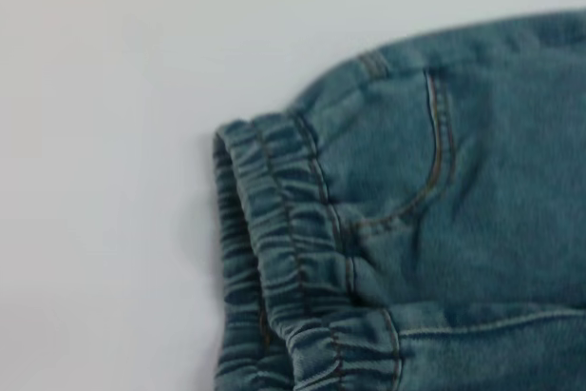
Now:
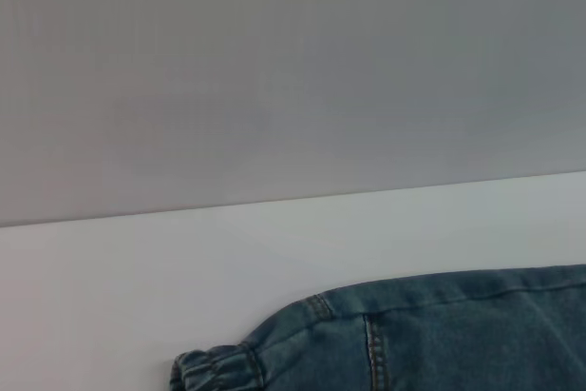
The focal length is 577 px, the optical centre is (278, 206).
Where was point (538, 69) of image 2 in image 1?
out of view
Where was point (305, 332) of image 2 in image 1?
[358, 93]
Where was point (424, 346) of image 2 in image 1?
[492, 99]
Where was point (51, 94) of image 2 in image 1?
out of view
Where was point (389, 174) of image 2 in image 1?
out of view
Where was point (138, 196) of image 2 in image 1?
out of view
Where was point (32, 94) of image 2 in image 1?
out of view
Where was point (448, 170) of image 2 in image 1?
out of view
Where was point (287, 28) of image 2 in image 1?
out of view
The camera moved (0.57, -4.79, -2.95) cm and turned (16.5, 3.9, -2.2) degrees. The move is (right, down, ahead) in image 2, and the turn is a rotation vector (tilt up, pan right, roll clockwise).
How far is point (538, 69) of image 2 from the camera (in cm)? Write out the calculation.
In image 1: out of view, so can't triangulate
Depth ≈ 39.5 cm
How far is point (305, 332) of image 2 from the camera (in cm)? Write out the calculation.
In image 1: (358, 93)
Lens distortion: small
With the camera's turn undone = (358, 93) rotated by (-16.5, -3.9, 2.2) degrees = (318, 263)
Parallax in y = 263 - 332 = -69 px
Pixels from centre = 263 - 206 = 57 px
Depth = (focal length · move down - pixels from centre · move ahead) / parallax = (577 · (-4.79) - 57 · (-2.95)) / (-69) = (-2763.83 - (-168.15)) / (-69) = -2595.68 / (-69) = 37.6 cm
